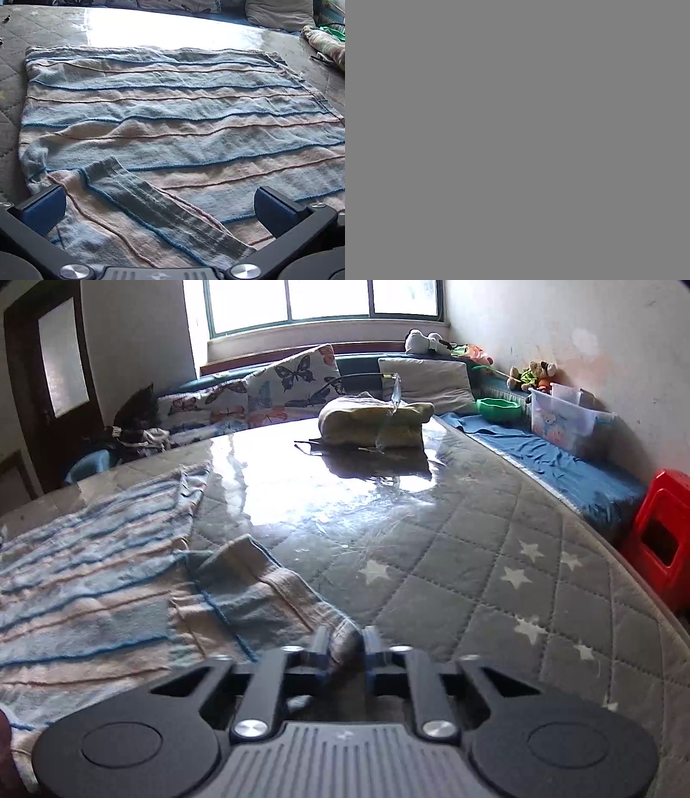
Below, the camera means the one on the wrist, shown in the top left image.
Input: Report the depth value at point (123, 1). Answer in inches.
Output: Estimated at 62.0 inches.
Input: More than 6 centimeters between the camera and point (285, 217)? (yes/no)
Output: Yes.
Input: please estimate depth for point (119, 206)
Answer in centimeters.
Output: Looks like 20.0 centimeters.
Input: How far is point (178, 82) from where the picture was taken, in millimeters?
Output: Depth: 376 millimeters.
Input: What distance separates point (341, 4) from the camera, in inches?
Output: I'd estimate 81.5 inches.
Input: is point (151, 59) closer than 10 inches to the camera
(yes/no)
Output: No.
